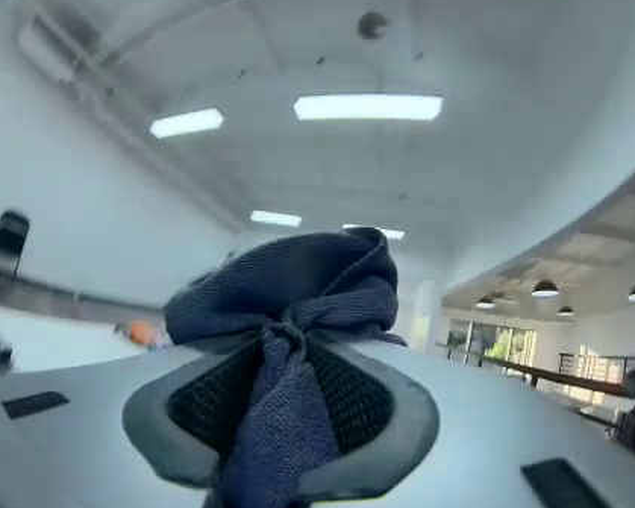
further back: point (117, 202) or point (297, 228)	point (297, 228)
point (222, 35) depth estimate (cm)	174
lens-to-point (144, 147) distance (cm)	295
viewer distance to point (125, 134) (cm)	256
